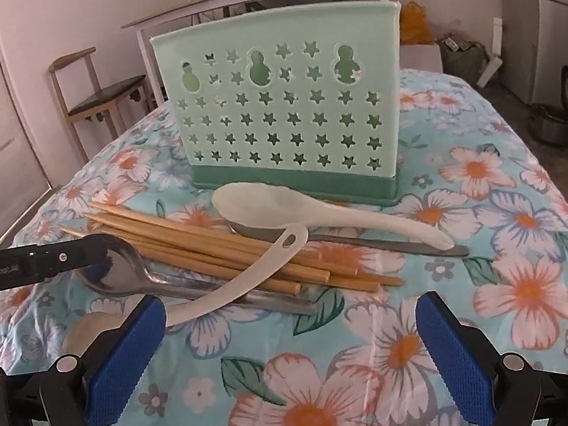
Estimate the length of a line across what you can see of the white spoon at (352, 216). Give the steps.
Real size: about 15.1 cm
Opposite edges: (212, 200), (431, 226)
Size in the image = sqrt((431 - 212)^2 + (226 - 200)^2) = 221 px
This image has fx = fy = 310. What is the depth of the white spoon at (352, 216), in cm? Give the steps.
Distance from the camera = focal length * real size / size in the image = 310 * 15.1 / 221 = 21.2 cm
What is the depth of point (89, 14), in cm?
128.8
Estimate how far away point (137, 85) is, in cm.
139.4
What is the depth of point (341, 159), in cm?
21.4
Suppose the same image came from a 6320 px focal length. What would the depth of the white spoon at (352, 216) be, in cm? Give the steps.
Distance from the camera = focal length * real size / size in the image = 6320 * 15.1 / 221 = 431.8 cm
